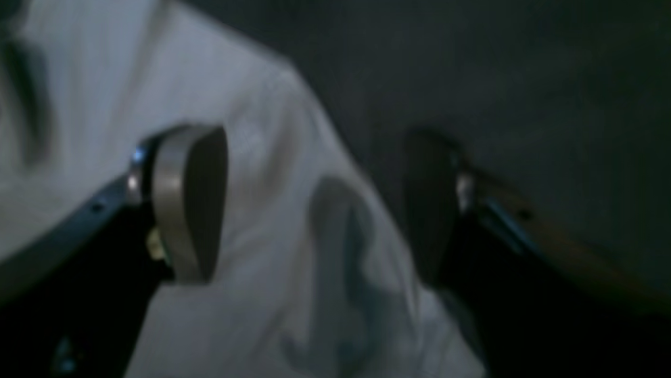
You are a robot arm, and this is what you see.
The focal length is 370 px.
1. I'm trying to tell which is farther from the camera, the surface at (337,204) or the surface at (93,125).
The surface at (93,125) is the farther one.
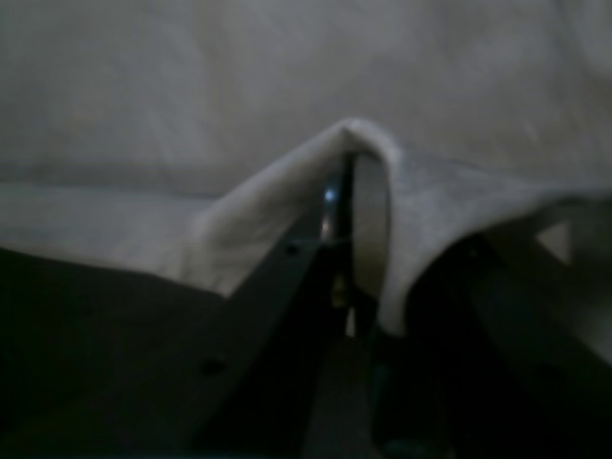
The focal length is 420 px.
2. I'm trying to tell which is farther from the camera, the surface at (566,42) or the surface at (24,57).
The surface at (24,57) is the farther one.
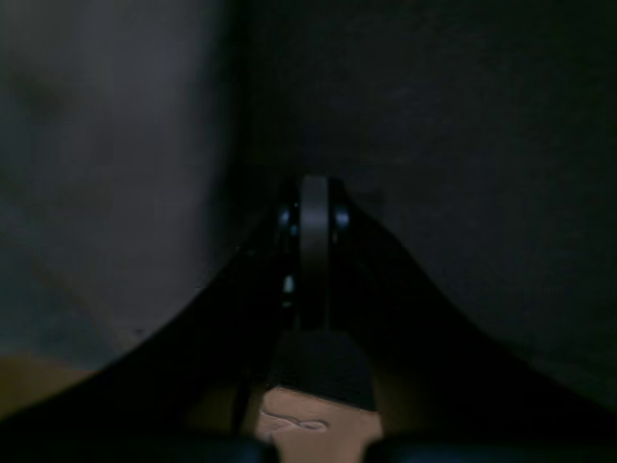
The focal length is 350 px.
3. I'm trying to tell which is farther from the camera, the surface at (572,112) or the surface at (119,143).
The surface at (119,143) is the farther one.
